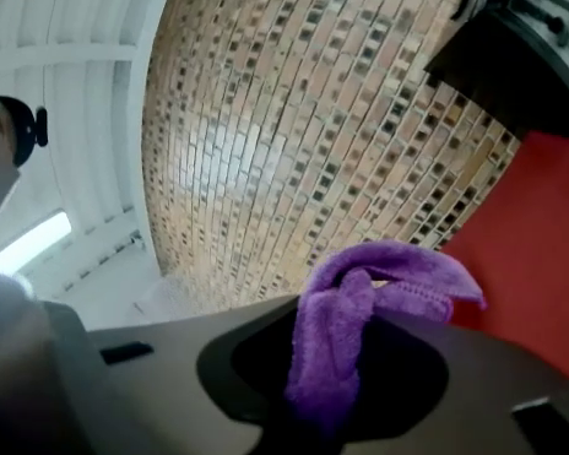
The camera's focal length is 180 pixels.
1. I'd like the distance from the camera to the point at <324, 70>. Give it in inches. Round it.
20 in
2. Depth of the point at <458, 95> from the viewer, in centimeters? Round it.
35 cm
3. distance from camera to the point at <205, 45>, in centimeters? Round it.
62 cm
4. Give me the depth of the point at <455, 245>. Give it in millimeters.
375 mm
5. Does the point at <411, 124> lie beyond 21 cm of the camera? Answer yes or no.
Yes
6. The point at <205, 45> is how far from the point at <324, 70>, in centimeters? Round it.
62 cm
